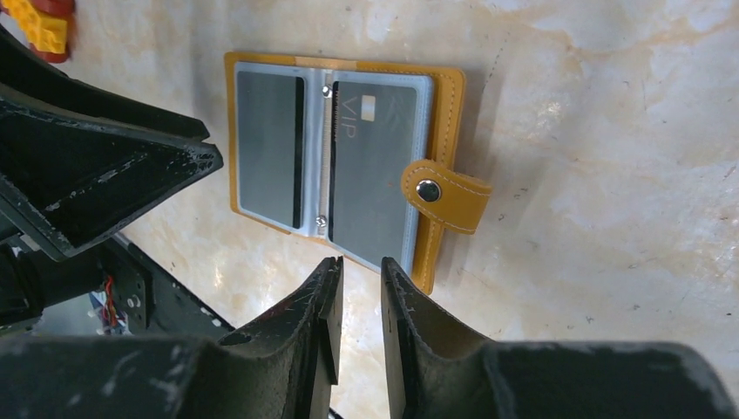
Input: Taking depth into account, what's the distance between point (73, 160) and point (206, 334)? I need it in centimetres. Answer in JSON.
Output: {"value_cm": 21.9}
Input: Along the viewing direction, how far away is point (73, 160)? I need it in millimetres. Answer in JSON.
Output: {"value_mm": 167}
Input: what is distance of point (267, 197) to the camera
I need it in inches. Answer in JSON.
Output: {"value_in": 9.1}
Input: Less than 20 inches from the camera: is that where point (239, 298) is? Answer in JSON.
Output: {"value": true}
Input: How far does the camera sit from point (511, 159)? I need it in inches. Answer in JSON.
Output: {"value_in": 6.2}
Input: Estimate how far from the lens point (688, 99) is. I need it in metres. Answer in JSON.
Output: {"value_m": 0.122}
